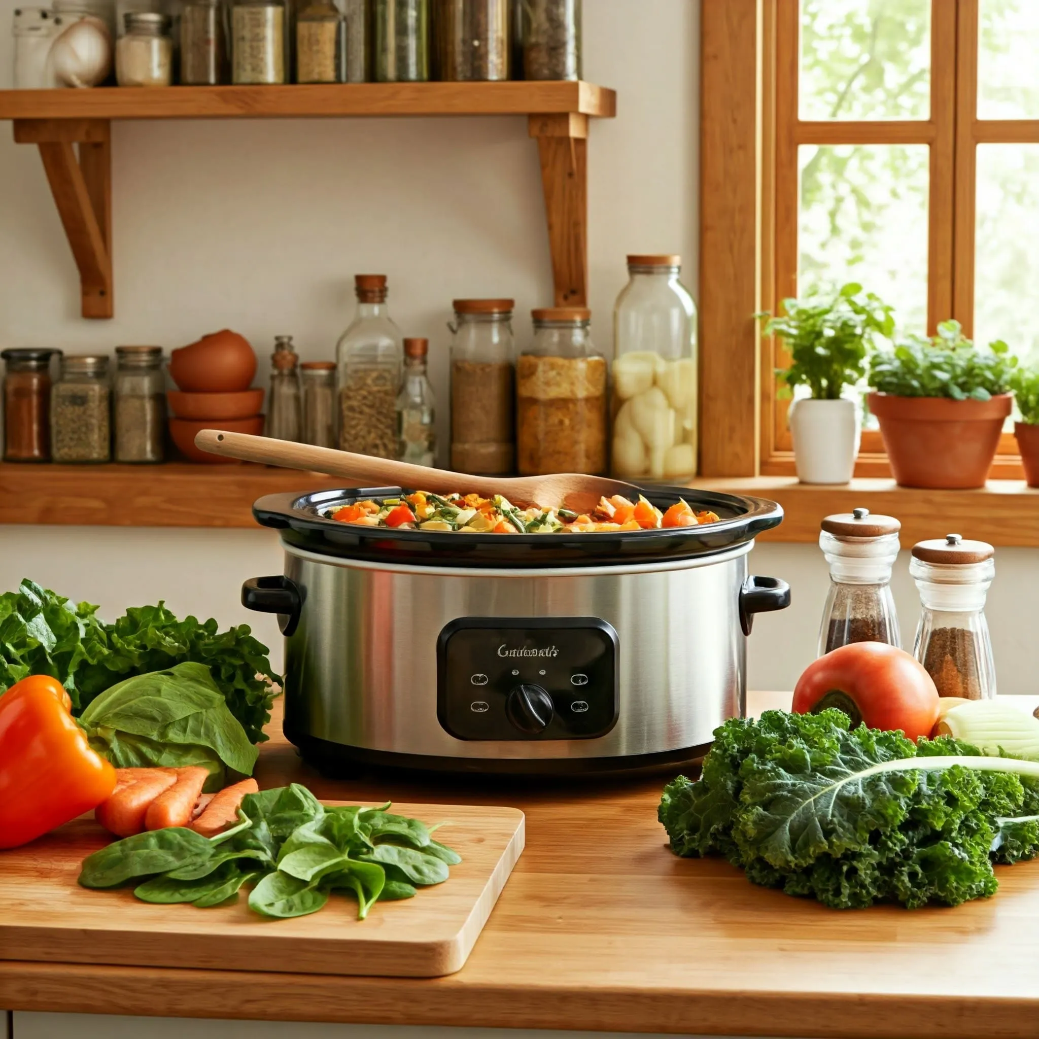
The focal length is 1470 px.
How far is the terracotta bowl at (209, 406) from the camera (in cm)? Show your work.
Edge pixels: (168, 406), (262, 404)
Physical size ~ 17.3 cm
Apparent size = sqrt((262 - 168)**2 + (406 - 404)**2) = 94 px
Depth = focal length * physical size / apparent size = 1470 * 17.3 / 94 = 270.5 cm
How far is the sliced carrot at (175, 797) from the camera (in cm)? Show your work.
Edge pixels: (190, 766), (161, 829)
Physical size ~ 4.9 cm
Apparent size = sqrt((190 - 161)**2 + (829 - 766)**2) = 69 px
Depth = focal length * physical size / apparent size = 1470 * 4.9 / 69 = 104.4 cm
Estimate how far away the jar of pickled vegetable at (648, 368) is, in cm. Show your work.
Edge pixels: (654, 255), (654, 482)
Physical size ~ 39.5 cm
Apparent size = 482 - 255 = 227 px
Depth = focal length * physical size / apparent size = 1470 * 39.5 / 227 = 255.8 cm
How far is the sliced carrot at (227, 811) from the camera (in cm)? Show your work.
Edge pixels: (251, 777), (202, 835)
Physical size ~ 5.3 cm
Apparent size = sqrt((251 - 202)**2 + (835 - 777)**2) = 76 px
Depth = focal length * physical size / apparent size = 1470 * 5.3 / 76 = 102.5 cm
